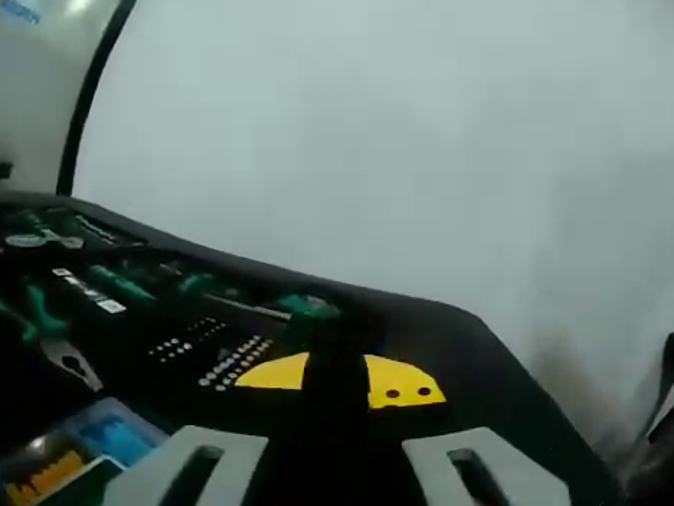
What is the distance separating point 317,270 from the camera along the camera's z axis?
60.2 cm

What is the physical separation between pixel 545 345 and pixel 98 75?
153.9 centimetres

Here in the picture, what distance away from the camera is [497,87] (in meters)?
0.484

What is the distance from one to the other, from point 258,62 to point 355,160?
13.17 inches

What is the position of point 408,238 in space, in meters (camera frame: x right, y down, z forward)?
(0.133, -0.026, 0.559)

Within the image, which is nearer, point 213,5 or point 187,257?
point 187,257

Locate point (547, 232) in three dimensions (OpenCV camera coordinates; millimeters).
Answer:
(416, -28, 497)

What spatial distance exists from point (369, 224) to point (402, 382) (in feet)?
1.615

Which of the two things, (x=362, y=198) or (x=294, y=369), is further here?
(x=362, y=198)

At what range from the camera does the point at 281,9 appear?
1.817ft

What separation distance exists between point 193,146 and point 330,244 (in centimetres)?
40.4

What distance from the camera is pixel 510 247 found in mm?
518

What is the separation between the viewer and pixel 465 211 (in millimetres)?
531

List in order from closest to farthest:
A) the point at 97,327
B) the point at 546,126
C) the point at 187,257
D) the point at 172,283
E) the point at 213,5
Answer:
the point at 97,327, the point at 172,283, the point at 187,257, the point at 546,126, the point at 213,5

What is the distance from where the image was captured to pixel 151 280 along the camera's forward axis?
0.258 metres

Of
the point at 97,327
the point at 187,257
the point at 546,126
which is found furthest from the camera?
the point at 546,126

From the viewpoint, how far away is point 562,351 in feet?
1.677

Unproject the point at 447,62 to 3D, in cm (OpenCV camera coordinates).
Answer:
(22.6, -38.0, 49.9)

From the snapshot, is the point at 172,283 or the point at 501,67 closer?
the point at 172,283

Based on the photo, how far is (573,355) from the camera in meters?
0.505

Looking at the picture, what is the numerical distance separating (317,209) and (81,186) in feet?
2.787

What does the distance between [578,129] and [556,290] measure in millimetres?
344

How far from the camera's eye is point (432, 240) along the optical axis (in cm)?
55.0
